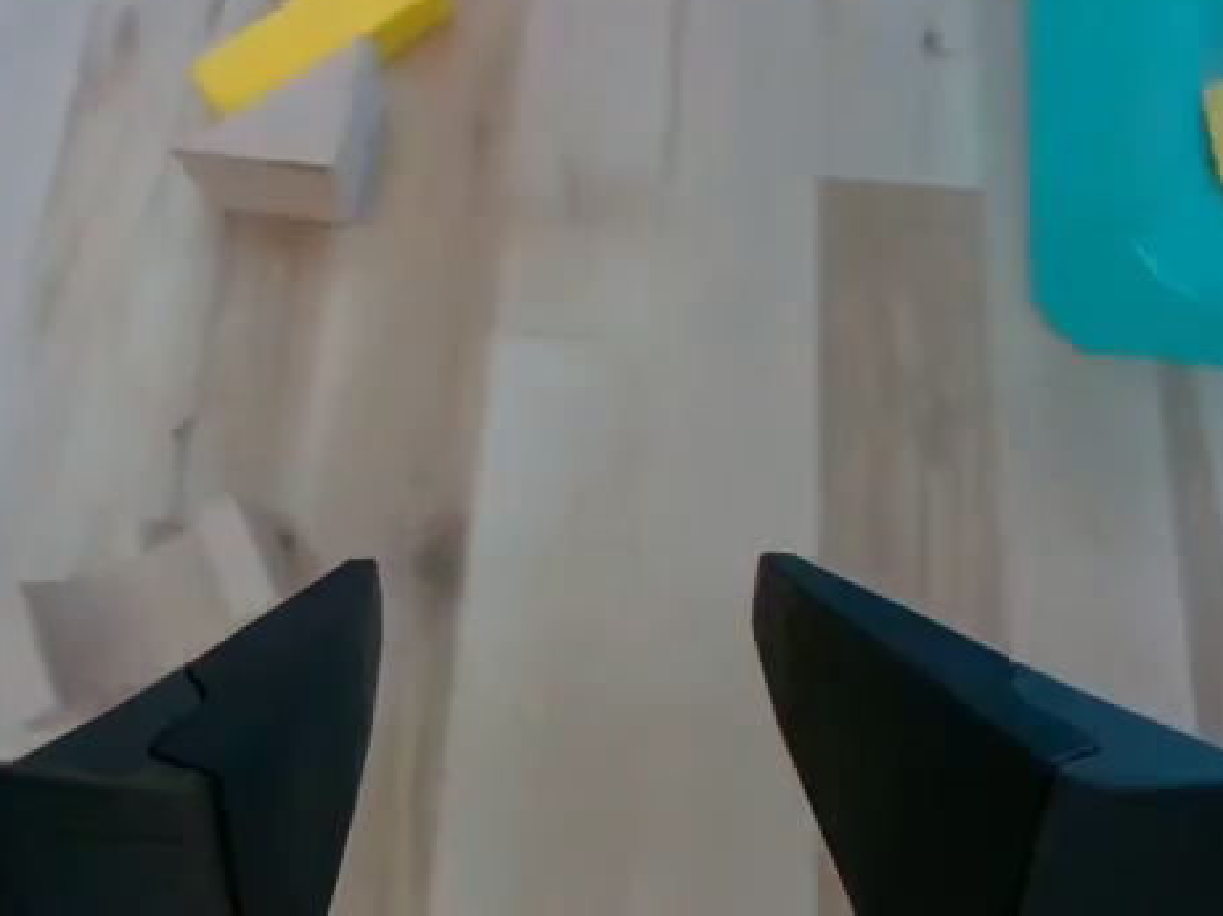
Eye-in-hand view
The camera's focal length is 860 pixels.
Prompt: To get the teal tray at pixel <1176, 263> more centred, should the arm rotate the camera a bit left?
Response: no

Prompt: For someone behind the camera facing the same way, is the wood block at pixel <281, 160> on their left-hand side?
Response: yes

